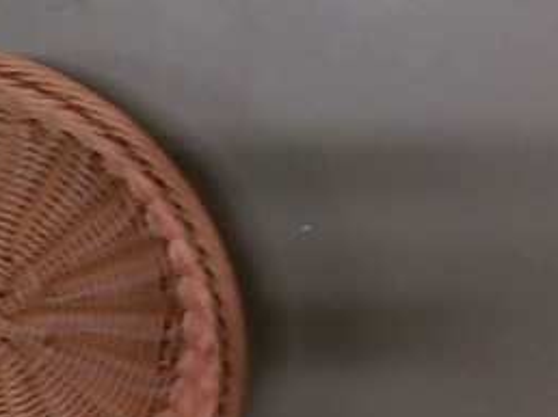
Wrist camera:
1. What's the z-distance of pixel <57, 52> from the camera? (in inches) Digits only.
17.1
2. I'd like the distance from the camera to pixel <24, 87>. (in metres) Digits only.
0.382
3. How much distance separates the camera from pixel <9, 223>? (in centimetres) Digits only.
44.3
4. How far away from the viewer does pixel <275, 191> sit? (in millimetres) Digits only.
442
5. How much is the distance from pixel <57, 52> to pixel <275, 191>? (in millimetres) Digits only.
133
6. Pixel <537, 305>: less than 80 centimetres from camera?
Yes.
